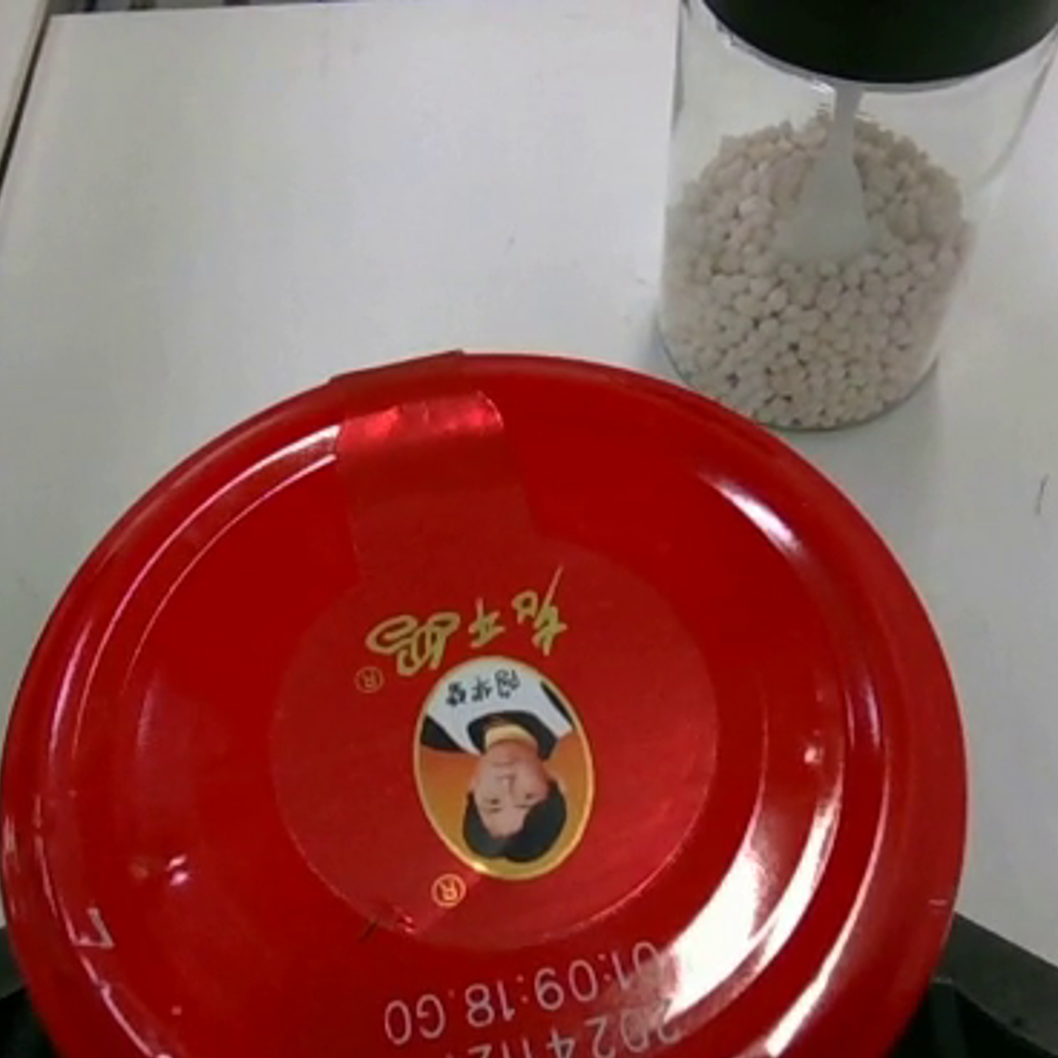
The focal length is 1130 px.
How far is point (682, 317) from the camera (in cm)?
24.0
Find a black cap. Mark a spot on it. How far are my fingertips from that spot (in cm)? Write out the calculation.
Where the fingertips would meet: pixel (518, 827), depth: about 14.9 cm
Black cap: pixel (944, 50), depth: about 16.8 cm
Forward = object depth - fingertip depth = 16.8 - 14.9 = 1.9 cm
Right of the fingertips: about 6.3 cm
Down from the fingertips: about -11.4 cm
Straight-line distance = sqrt(forward^2 + right^2 + down^2) = sqrt(1.9^2 + 6.3^2 + (-11.4)^2) = 13.2 cm
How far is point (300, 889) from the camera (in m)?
0.075
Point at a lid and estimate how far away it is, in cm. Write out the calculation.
Position in the image: (484, 774)
Edges: (1, 812), (964, 812)
Span in the image = 964 - 1 = 963 px
Physical span: about 6.5 cm
Distance = focal length * physical span / span in the image = 1130 * 6.5 / 963 = 7.6 cm
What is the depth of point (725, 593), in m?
0.082
